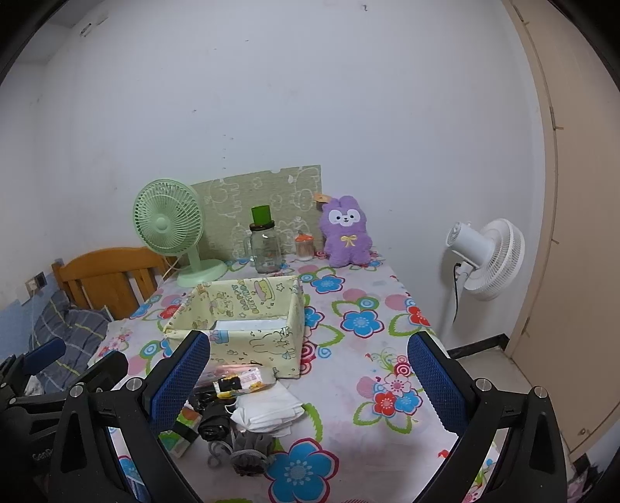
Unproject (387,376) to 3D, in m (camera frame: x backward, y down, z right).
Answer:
(-0.306, 0.161, 0.114)

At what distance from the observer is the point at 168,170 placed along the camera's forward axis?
67.7 cm

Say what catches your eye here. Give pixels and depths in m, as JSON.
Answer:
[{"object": "yellow tissue pack", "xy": [242, 381], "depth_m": 0.262}, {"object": "green desk fan", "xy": [170, 228], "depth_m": 0.532}, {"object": "green tissue pack", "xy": [180, 433], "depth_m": 0.210}, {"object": "yellow cartoon-print fabric box", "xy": [252, 344], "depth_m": 0.293}, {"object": "black plastic bag", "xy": [211, 420], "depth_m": 0.214}, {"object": "purple plush rabbit", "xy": [346, 232], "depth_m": 0.652}]

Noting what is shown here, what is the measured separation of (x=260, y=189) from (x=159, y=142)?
1.373 ft

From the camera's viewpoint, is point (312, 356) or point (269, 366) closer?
point (269, 366)

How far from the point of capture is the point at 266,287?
42.6 cm

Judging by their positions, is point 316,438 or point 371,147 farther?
point 371,147

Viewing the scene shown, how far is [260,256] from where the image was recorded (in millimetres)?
665

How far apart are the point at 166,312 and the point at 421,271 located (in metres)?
0.86

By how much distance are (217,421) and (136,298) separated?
3.075 ft

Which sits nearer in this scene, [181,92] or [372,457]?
[372,457]

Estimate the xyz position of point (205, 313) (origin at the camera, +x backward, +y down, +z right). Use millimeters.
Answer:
(-421, 93, -197)

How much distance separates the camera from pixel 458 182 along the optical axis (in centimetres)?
70.8

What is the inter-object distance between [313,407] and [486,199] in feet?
3.10

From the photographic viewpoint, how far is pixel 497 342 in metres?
1.05

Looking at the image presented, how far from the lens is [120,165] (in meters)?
0.65

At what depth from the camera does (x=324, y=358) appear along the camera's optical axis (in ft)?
1.17

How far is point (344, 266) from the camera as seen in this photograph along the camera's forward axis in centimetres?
66.4
